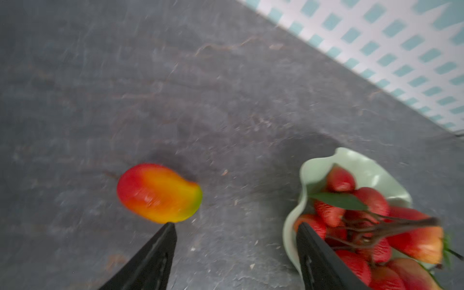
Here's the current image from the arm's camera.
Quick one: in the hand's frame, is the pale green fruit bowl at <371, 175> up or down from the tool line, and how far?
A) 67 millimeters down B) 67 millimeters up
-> A
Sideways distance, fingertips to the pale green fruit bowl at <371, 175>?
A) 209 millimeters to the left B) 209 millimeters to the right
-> B
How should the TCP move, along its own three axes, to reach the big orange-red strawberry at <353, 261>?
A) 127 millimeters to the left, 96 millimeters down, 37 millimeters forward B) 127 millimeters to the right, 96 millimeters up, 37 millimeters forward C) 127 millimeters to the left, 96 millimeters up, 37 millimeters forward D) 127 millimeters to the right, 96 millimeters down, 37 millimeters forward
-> D
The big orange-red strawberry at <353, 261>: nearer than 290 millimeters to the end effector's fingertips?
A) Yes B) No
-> A
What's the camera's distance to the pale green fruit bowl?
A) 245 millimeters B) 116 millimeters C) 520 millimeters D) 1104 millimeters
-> A
